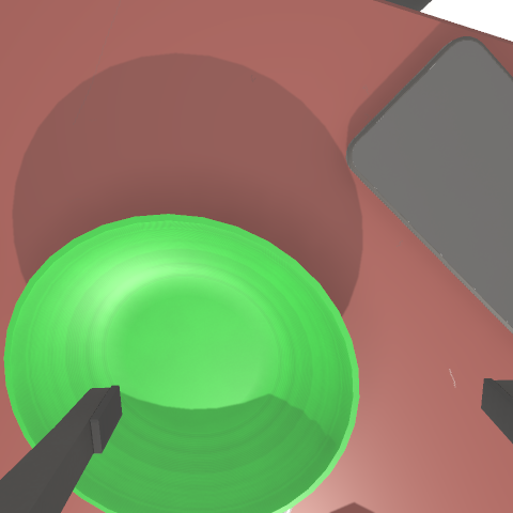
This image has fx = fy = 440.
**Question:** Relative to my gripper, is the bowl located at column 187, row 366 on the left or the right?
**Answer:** Left.

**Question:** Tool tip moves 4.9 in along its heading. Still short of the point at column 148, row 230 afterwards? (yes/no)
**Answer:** No.

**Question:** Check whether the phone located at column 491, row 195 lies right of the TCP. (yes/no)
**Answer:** Yes.

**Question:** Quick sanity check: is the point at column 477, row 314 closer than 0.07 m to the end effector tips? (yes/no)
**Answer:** No.

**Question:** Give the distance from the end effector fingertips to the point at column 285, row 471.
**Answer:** 14.6 cm.

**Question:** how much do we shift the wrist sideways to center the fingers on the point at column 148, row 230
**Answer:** Left by 6.2 cm.

